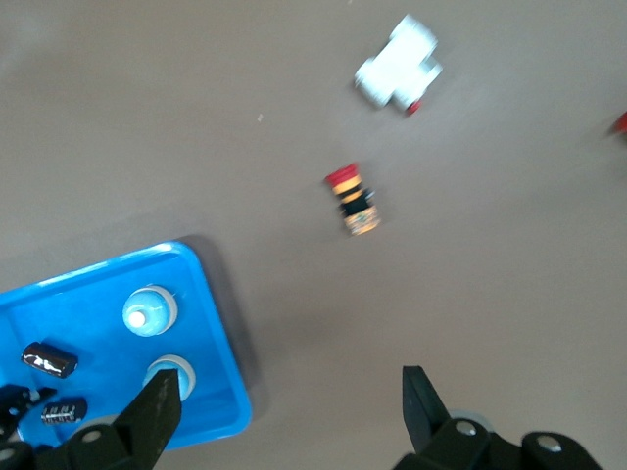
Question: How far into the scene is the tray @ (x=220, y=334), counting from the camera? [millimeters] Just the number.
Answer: 465

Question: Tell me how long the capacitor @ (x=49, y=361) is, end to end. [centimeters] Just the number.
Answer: 6.5

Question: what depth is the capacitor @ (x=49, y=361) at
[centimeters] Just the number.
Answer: 49.1

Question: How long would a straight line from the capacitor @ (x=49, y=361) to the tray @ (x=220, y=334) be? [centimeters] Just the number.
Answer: 23.8

